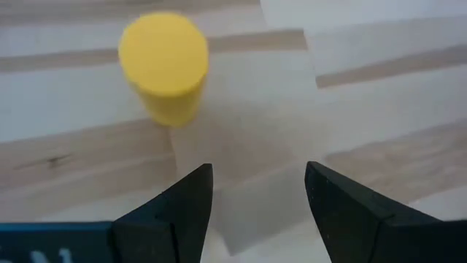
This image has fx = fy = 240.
In this image, the yellow cylinder at 163,47 sits on the gripper's left.
In the eye-in-hand camera, the up/down gap between the gripper's aim and the yellow cylinder at 163,47 is 0.06 metres up.
